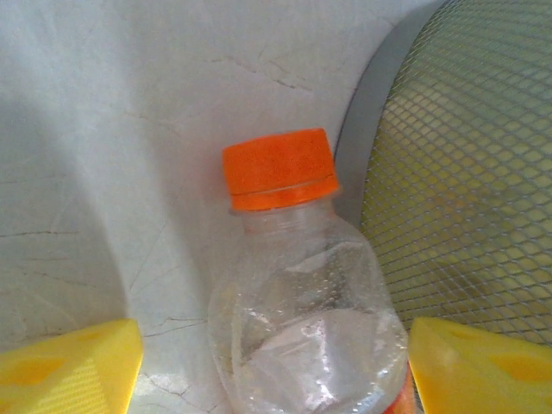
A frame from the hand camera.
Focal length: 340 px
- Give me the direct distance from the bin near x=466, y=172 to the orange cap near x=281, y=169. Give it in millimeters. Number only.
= 55
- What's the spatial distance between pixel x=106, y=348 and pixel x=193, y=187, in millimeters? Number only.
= 47
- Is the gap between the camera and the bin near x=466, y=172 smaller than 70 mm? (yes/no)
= No.
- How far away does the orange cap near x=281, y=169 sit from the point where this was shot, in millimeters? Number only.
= 86
